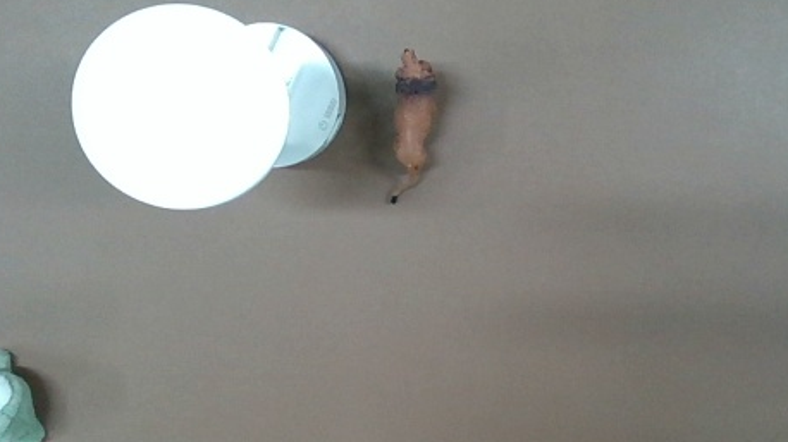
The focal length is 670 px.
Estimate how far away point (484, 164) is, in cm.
60.0
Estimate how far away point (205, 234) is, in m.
0.61
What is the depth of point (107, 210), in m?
0.60
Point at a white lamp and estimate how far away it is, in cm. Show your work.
Location: (195, 100)
Opposite edges: (183, 208), (227, 15)
Apparent size = sqrt((227 - 183)^2 + (208 - 15)^2) = 198 px
True size ≈ 11.2 cm
Depth = focal length * true size / apparent size = 670 * 11.2 / 198 = 37.9 cm
